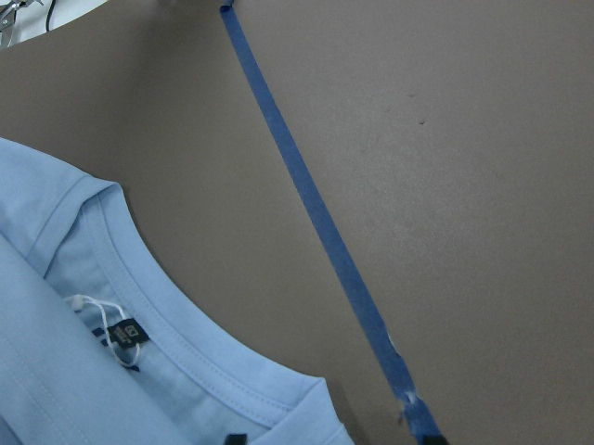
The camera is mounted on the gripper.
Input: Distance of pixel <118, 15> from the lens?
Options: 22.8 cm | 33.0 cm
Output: 33.0 cm
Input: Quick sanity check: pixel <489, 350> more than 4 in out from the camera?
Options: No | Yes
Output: Yes
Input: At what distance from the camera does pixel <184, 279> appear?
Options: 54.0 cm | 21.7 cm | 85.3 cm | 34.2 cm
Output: 21.7 cm
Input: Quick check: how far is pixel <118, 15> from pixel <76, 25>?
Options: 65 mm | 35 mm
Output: 35 mm
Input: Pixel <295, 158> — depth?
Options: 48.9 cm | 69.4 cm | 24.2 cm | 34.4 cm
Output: 24.2 cm
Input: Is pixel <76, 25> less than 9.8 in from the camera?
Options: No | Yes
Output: No
